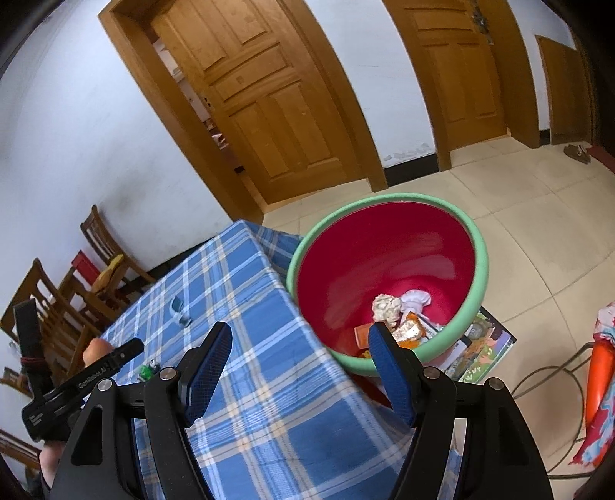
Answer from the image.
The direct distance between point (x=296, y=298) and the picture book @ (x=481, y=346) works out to 14.1 in.
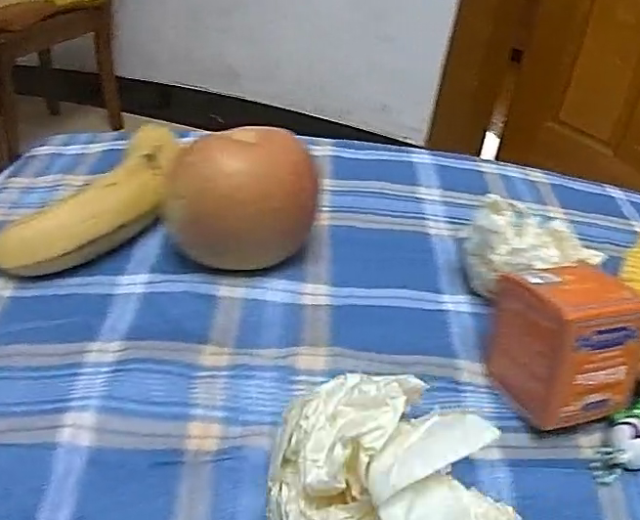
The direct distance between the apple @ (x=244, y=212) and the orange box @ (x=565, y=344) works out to 5.4 in.
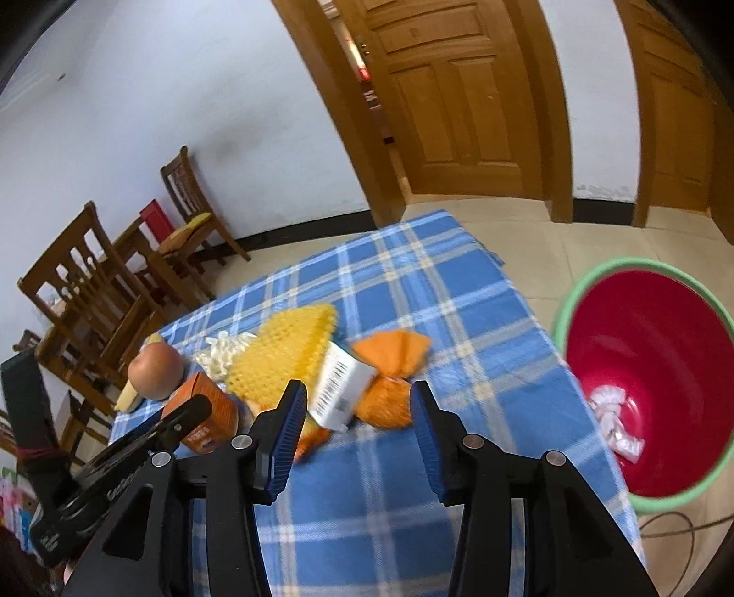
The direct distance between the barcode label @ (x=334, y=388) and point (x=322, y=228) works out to 59.9 in.
